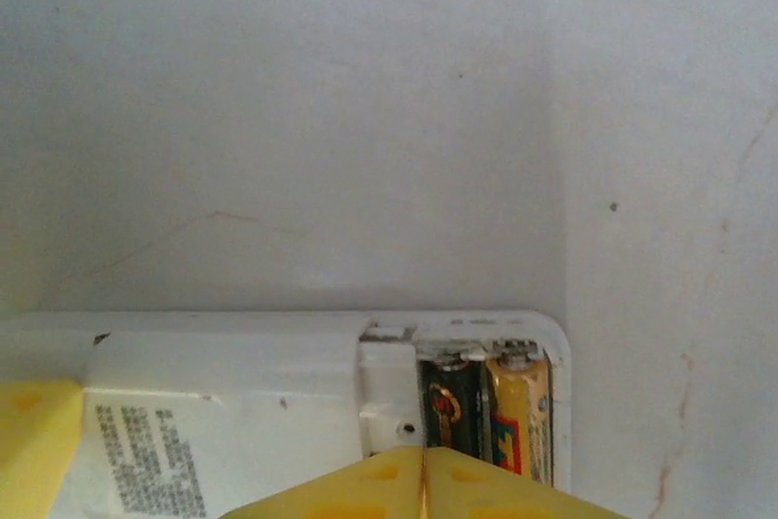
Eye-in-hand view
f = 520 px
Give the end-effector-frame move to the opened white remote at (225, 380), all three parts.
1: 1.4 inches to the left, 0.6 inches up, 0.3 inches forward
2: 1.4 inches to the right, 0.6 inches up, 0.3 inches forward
1
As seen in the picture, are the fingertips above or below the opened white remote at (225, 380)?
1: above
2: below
2
